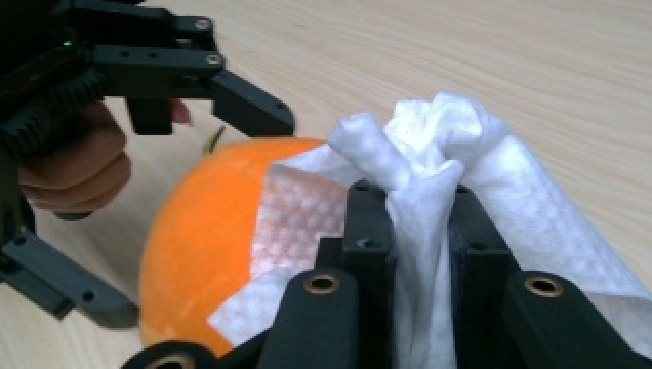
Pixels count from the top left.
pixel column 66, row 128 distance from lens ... 8.1 inches.
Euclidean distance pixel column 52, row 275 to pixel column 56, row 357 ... 4.8 inches.
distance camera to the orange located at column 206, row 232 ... 4.7 inches.
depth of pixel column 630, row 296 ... 3.4 inches.
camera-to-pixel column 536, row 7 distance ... 15.2 inches.
